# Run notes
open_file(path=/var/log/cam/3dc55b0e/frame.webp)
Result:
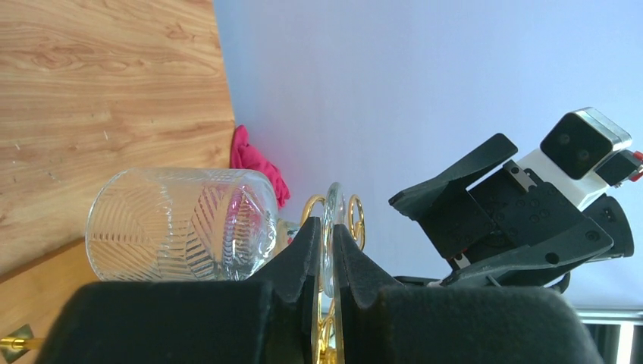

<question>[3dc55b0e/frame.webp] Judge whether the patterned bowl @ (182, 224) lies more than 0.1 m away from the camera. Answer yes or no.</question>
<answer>yes</answer>
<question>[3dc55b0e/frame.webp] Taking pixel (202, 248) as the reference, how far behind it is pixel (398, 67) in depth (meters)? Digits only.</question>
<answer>0.587</answer>
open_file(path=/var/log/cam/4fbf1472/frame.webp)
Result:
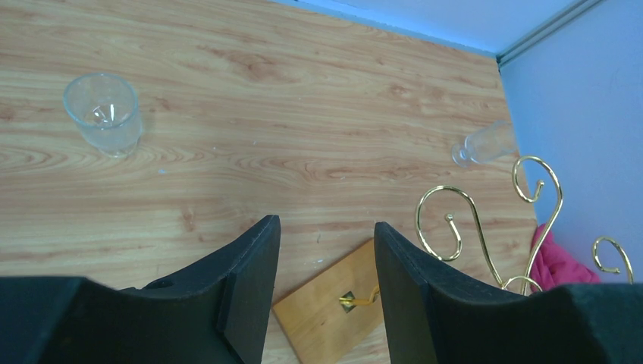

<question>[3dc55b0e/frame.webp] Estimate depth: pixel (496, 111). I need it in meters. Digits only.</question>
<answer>0.714</answer>
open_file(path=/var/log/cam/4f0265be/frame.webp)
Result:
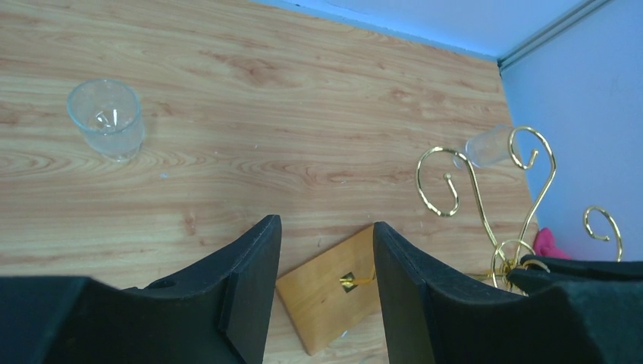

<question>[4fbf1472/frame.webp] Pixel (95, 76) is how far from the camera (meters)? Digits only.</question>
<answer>0.356</answer>
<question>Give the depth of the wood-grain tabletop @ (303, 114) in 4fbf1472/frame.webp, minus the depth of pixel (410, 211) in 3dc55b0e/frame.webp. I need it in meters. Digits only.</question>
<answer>0.339</answer>
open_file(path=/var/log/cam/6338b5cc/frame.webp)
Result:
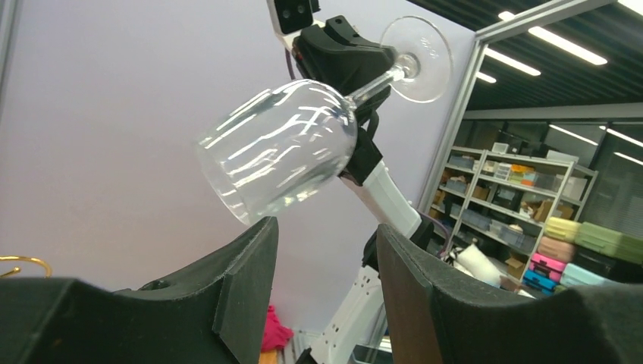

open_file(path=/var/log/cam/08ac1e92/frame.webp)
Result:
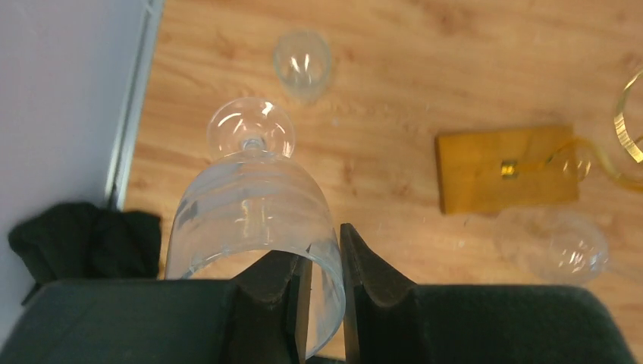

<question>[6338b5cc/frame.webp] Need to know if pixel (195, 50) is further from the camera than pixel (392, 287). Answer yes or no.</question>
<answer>yes</answer>
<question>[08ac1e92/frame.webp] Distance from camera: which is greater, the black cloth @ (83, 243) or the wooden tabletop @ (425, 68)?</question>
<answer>wooden tabletop</answer>
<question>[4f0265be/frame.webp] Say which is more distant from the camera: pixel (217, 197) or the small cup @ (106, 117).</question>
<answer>pixel (217, 197)</answer>
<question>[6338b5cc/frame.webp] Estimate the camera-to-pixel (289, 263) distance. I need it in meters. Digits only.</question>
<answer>0.882</answer>
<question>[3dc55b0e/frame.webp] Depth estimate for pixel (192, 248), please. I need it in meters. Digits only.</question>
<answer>0.143</answer>
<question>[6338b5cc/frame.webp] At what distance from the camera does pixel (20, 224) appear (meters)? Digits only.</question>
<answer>0.736</answer>
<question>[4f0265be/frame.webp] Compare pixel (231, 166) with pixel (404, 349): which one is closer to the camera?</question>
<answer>pixel (404, 349)</answer>
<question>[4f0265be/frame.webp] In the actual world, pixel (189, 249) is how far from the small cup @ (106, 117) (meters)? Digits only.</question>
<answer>0.198</answer>
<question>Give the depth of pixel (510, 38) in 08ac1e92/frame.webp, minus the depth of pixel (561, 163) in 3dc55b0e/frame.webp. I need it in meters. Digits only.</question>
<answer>0.248</answer>
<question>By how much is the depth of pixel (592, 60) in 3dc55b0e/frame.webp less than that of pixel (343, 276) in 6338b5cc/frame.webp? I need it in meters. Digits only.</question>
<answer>0.270</answer>
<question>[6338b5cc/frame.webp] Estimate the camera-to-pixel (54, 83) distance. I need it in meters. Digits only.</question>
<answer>0.698</answer>
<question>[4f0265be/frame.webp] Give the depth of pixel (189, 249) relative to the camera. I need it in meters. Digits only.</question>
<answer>0.455</answer>
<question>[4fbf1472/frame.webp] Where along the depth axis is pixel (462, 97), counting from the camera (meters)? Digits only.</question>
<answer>0.787</answer>
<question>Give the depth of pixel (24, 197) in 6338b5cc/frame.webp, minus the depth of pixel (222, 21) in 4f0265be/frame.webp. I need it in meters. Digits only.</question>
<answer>0.156</answer>
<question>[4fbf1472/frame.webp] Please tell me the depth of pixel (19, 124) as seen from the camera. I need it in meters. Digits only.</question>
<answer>0.407</answer>
